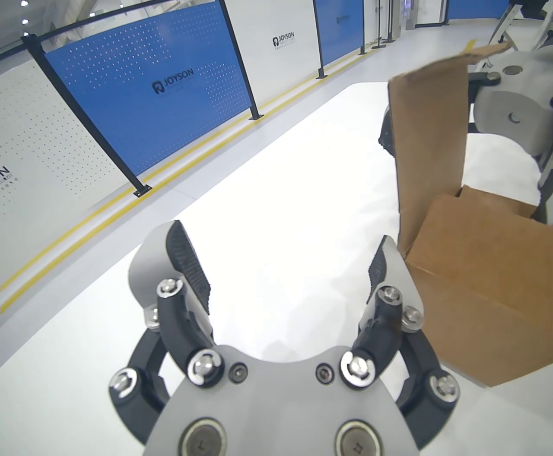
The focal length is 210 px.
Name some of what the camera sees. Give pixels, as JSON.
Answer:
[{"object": "carton", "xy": [467, 284]}]

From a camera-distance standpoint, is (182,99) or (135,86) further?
(182,99)

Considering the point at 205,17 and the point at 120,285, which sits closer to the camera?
the point at 120,285

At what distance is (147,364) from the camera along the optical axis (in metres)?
0.072

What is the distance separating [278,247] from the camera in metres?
0.239

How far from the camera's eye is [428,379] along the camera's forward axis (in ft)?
0.207

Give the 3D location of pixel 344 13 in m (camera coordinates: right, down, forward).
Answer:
(0.882, -3.030, 2.700)

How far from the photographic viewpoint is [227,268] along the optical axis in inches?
9.23

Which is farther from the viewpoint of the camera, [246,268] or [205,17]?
[205,17]

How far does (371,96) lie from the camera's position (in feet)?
1.559

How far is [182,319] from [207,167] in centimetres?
192.1

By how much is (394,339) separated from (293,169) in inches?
11.93

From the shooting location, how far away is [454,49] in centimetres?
258.8

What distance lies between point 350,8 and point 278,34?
5.240 feet

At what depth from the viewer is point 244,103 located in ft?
7.077

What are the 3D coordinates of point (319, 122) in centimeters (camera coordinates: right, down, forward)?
(8.1, -22.6, 43.9)

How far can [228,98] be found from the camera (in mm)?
2008

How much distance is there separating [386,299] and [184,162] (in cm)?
214.6
